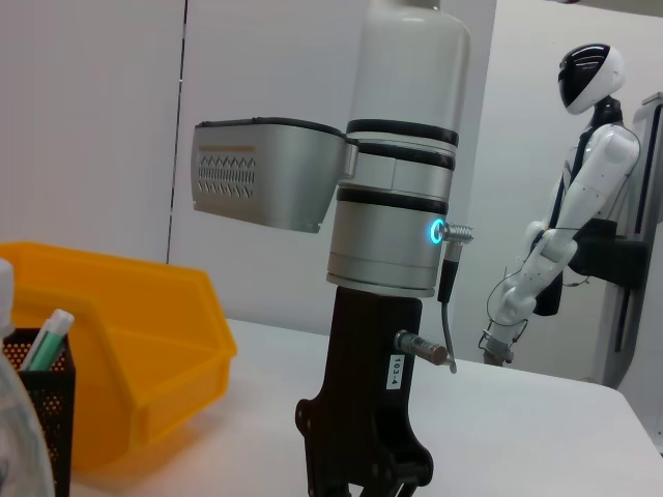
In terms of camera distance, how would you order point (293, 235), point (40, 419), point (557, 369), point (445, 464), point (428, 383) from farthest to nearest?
point (557, 369), point (293, 235), point (428, 383), point (445, 464), point (40, 419)

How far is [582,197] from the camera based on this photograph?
1757mm

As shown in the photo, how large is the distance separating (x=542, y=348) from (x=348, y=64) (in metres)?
2.001

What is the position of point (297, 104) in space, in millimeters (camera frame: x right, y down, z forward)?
(-35, -194, 828)

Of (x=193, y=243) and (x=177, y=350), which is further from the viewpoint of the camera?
(x=193, y=243)

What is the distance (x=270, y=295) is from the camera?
86.0 cm

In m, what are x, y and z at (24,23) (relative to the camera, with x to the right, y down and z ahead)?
(-0.407, -0.311, 0.864)

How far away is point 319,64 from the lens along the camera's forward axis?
2.680ft

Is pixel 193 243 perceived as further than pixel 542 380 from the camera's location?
Yes

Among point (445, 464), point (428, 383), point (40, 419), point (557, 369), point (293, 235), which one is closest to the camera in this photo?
point (40, 419)

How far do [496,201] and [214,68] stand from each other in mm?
1789

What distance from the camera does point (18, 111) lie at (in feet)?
2.894

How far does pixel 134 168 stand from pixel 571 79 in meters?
1.493

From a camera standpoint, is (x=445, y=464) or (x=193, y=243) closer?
(x=445, y=464)

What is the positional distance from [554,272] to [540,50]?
0.998 m

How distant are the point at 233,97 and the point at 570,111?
140.7 centimetres

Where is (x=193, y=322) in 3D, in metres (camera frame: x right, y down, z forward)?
(-0.106, 0.057, 0.509)

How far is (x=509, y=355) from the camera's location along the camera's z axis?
186.9 centimetres

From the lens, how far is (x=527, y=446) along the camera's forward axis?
0.537 meters

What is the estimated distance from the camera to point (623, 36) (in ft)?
7.580

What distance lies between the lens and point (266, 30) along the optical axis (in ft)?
2.712

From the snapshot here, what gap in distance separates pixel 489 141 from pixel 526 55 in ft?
1.108

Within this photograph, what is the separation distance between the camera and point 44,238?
891 mm
